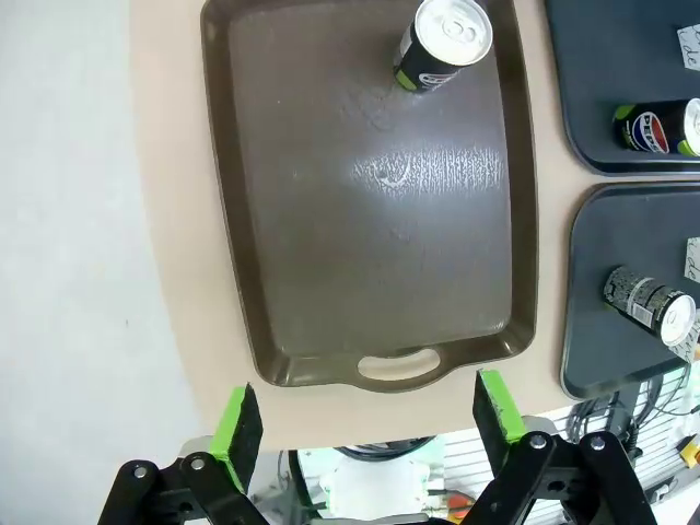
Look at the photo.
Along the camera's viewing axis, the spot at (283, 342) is 39.9 cm out.
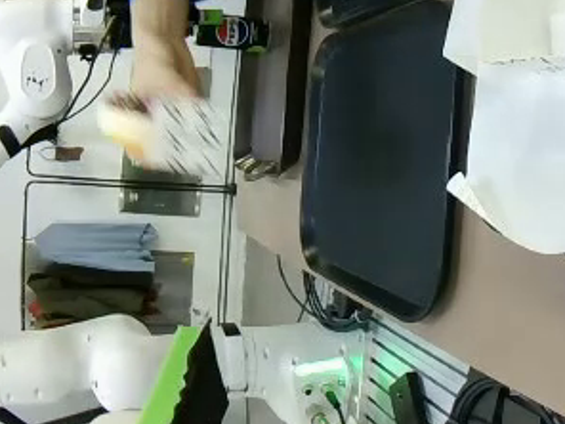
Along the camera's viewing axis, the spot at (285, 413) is 106.6 cm out.
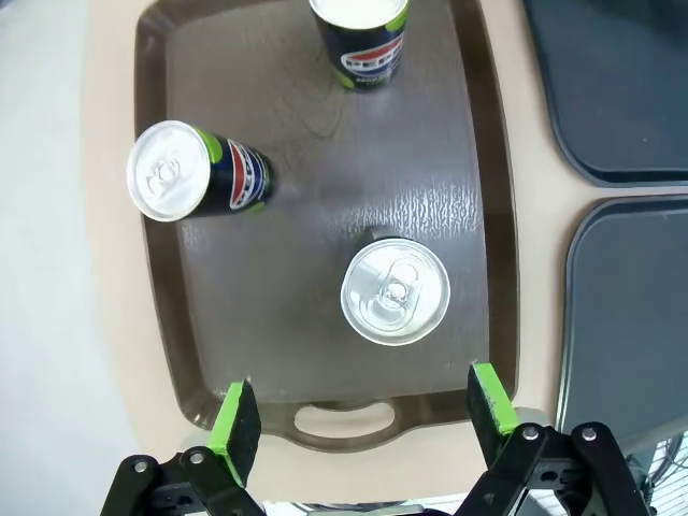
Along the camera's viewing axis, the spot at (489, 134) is 27.0 cm out.
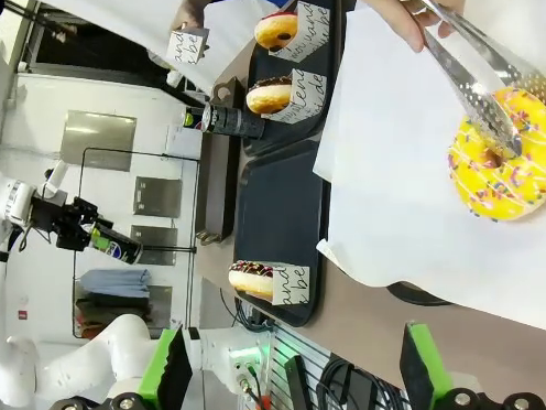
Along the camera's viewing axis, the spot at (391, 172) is 38.1 cm out.
